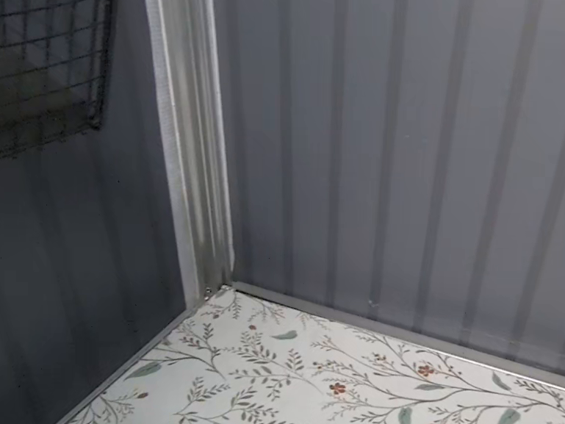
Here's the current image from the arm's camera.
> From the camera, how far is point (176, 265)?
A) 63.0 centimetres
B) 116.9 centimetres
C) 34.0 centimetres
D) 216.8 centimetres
A) 63.0 centimetres
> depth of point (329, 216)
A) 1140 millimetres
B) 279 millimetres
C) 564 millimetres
C) 564 millimetres
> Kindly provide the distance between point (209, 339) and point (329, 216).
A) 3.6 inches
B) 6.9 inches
B) 6.9 inches
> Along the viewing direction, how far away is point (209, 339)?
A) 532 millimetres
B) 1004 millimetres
A) 532 millimetres
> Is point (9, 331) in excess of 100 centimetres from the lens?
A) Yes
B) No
B) No
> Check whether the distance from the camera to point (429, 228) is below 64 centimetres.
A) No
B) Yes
B) Yes
